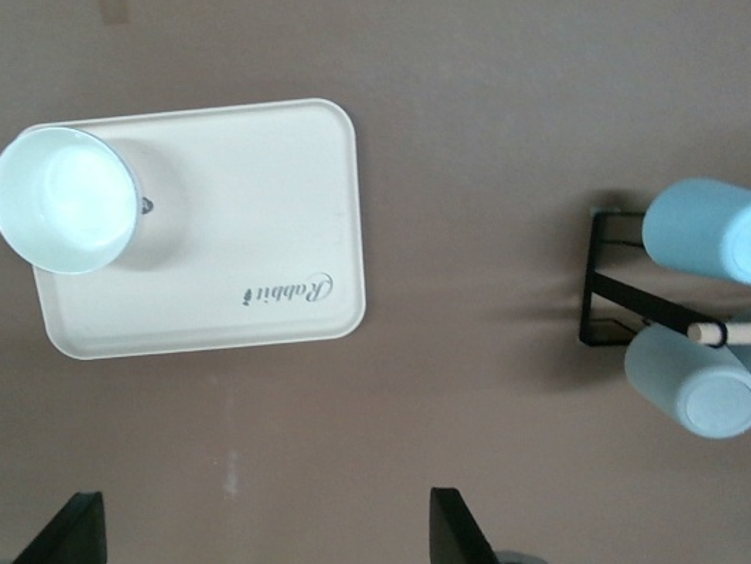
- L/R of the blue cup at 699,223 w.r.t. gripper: Right
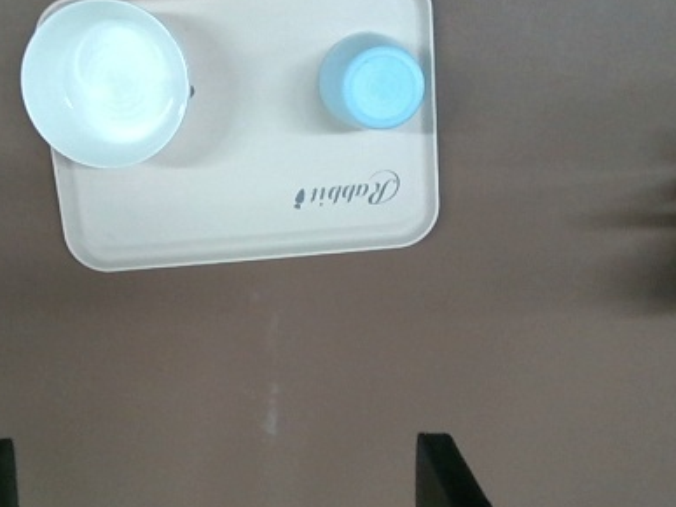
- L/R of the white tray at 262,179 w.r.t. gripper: Right
